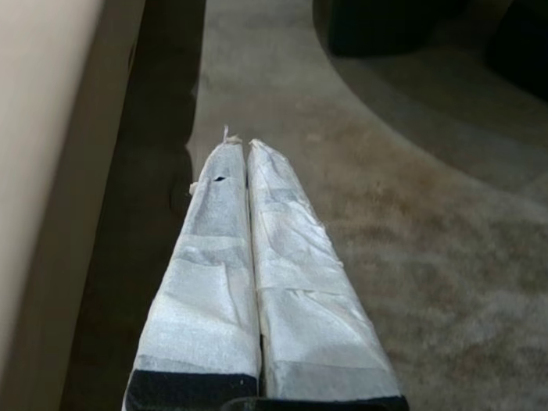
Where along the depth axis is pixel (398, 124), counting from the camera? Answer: 109.7 cm
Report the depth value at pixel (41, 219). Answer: 36.2 cm
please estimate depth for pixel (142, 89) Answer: 104.6 cm
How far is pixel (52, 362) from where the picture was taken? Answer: 44.3 cm
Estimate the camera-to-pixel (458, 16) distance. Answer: 136.3 cm
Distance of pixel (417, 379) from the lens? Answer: 78.6 cm
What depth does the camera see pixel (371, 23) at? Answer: 112.0 cm
